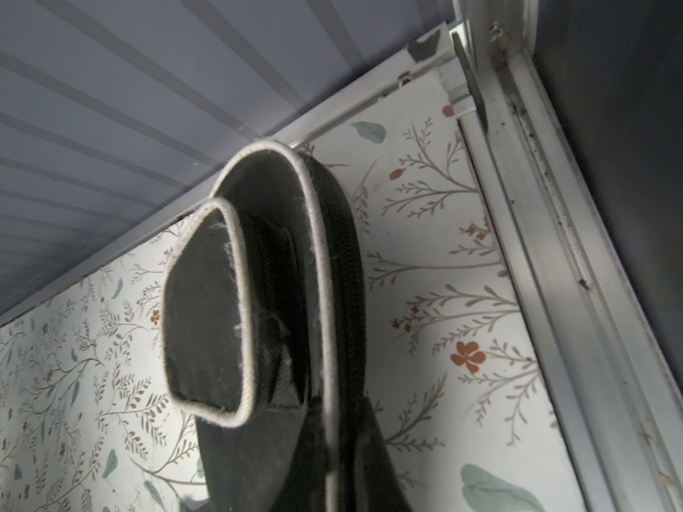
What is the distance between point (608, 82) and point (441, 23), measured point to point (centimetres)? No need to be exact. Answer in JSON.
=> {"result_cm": 11}
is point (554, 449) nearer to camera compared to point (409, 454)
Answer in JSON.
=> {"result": true}
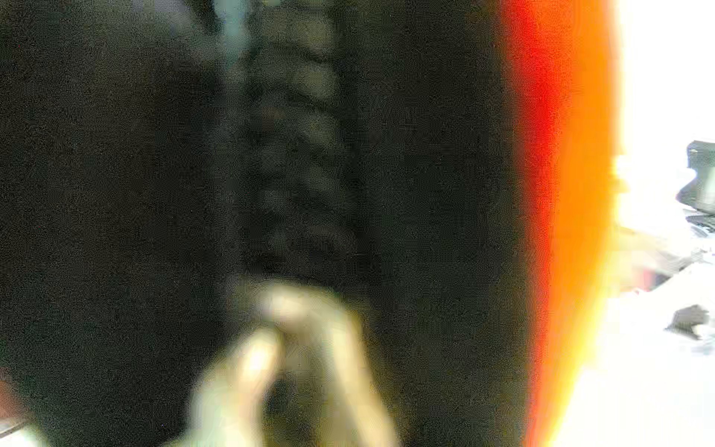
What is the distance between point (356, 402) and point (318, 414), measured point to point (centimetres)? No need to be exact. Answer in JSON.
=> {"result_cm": 3}
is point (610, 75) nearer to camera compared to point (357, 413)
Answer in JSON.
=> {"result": true}
